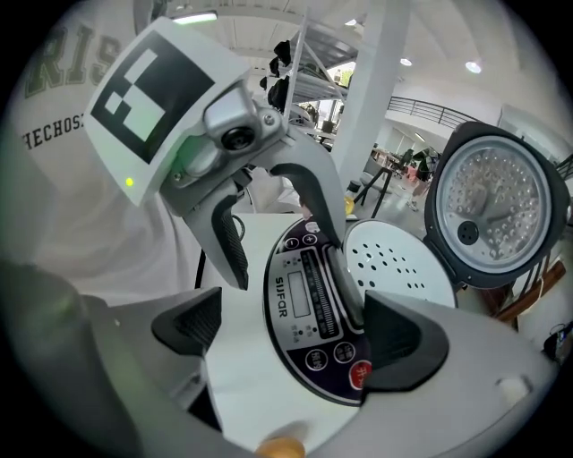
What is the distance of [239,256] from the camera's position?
0.131 m

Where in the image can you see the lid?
[492,201]

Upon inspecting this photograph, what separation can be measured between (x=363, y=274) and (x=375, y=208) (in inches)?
52.76

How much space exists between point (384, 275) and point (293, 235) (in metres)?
0.184

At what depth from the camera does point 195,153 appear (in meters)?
0.079

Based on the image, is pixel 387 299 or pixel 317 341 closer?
pixel 387 299

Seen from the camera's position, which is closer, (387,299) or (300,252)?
(387,299)

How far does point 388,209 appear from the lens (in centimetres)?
202.0

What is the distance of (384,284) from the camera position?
18.7cm

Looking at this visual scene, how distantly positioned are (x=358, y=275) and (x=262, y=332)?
0.717 feet

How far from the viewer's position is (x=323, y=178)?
11.1 centimetres

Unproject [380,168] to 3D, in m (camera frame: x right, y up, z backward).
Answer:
(0.800, 0.507, -1.026)

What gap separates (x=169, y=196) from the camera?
94 mm

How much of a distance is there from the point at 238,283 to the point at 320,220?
0.345 feet

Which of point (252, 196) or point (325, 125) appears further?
point (325, 125)

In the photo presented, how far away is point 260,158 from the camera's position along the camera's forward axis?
101 mm

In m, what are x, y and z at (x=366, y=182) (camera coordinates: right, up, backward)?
(0.733, 0.417, -1.169)

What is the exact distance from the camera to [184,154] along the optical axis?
3.02 inches
